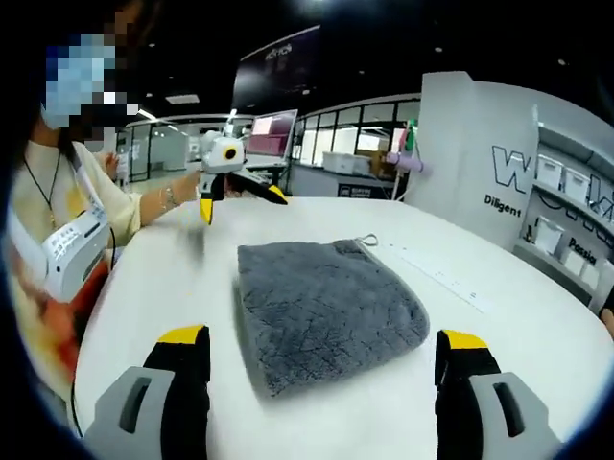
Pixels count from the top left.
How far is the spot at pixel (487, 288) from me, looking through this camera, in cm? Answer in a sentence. In camera coordinates, the spot at pixel (487, 288) has a depth of 31.8 centimeters.
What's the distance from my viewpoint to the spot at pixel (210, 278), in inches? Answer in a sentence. From where the picture was taken, the spot at pixel (210, 278) is about 10.4 inches away.
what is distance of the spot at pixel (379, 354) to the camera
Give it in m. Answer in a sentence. Relative to the camera, the spot at pixel (379, 354) sits at a depth of 0.153 meters.
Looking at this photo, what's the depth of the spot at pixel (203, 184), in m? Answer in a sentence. From where the picture was taken, the spot at pixel (203, 184) is about 0.308 meters away.
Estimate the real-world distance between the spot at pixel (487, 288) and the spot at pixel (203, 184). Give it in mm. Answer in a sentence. The spot at pixel (487, 288) and the spot at pixel (203, 184) are 605 millimeters apart.
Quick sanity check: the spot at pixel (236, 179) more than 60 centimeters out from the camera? No.
